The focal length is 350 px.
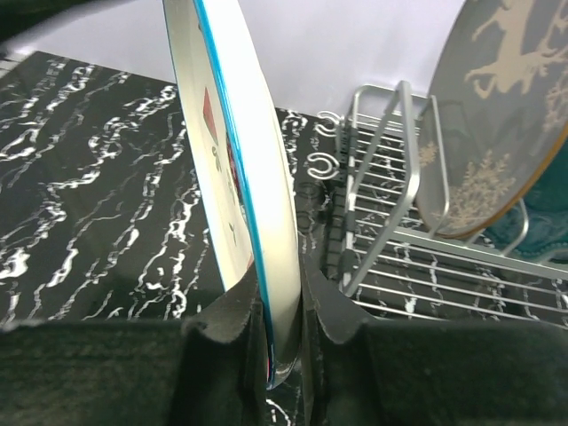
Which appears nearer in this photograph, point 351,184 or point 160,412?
point 160,412

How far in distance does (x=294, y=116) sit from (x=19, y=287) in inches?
19.20

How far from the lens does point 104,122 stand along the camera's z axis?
22.20 inches

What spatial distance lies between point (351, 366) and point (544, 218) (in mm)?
250

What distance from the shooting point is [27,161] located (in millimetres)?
493

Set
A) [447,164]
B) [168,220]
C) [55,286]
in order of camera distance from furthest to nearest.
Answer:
[168,220]
[55,286]
[447,164]

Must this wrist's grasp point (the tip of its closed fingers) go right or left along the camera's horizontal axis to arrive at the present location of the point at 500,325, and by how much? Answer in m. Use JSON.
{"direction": "right", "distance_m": 0.023}

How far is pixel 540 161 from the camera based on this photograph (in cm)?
16.5

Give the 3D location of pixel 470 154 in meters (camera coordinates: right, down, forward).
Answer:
(0.135, -0.046, 0.254)

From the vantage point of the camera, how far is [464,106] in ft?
0.92

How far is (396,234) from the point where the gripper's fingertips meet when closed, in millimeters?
141

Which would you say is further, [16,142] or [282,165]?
[16,142]

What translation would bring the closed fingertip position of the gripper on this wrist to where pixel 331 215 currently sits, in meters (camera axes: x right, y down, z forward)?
(0.067, -0.022, 0.371)

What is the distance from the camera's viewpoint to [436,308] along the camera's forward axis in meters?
0.45

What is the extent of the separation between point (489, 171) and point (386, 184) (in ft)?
1.18

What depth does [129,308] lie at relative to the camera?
39.3cm

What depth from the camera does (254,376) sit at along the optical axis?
0.07 meters

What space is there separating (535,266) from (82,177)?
0.54 m

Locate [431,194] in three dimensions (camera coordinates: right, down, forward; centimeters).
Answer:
(11.8, -1.8, 28.4)

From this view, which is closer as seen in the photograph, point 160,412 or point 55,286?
point 160,412

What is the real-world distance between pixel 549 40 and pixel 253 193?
202 millimetres

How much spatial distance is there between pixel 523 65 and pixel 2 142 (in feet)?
2.10

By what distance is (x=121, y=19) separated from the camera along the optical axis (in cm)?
57.9

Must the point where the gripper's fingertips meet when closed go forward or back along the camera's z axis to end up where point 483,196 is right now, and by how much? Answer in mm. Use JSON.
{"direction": "forward", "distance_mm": 66}

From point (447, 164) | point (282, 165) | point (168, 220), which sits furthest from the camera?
point (168, 220)

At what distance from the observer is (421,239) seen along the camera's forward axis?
10.19 inches

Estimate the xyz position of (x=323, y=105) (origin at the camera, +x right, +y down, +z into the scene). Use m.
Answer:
(0.066, -0.205, 0.637)
